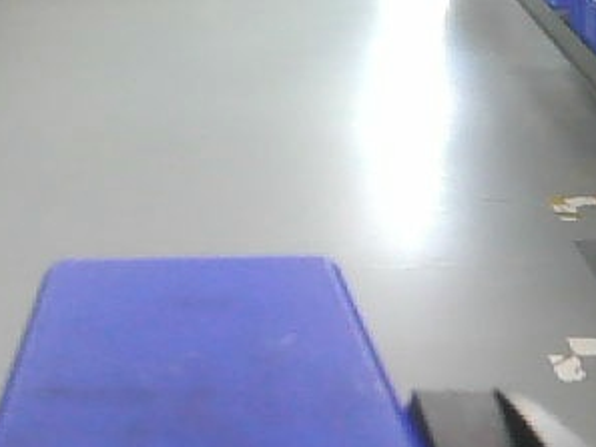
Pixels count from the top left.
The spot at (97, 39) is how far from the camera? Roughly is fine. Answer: about 3.1 m
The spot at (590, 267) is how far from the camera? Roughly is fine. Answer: about 2.0 m
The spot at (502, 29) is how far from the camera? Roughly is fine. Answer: about 3.1 m
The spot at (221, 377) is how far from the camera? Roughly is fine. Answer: about 0.1 m
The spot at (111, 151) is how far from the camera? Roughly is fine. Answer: about 2.4 m
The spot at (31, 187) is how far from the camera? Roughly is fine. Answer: about 2.3 m
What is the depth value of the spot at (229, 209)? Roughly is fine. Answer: about 2.2 m
